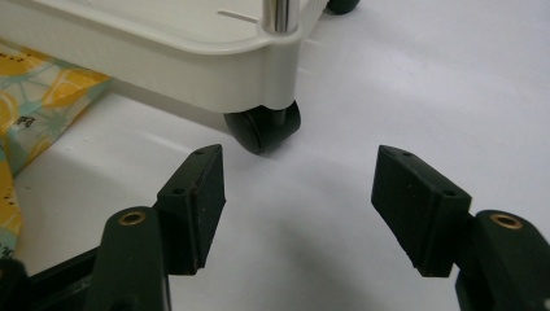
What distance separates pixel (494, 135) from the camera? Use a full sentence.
Pixel (494, 135) has a depth from the camera of 16.7 centimeters.

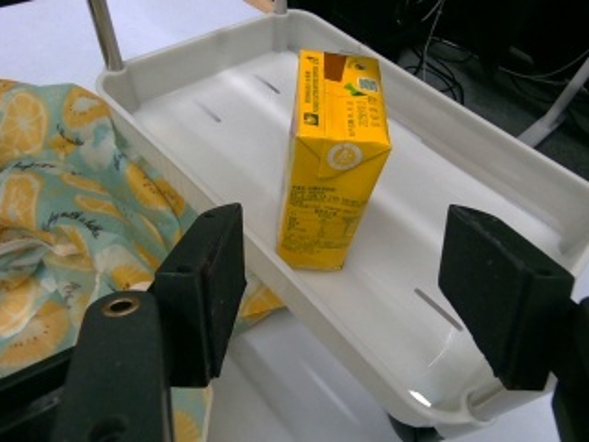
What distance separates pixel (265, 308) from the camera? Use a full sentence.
Pixel (265, 308) has a depth from the camera of 24.8 centimeters.

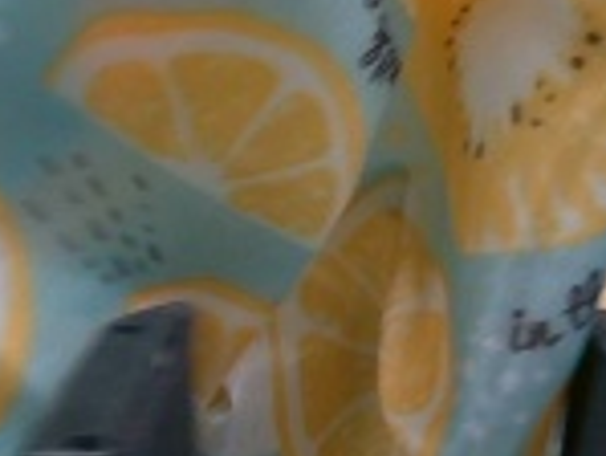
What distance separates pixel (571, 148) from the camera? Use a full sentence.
Pixel (571, 148) has a depth from the camera of 8.7 centimeters.

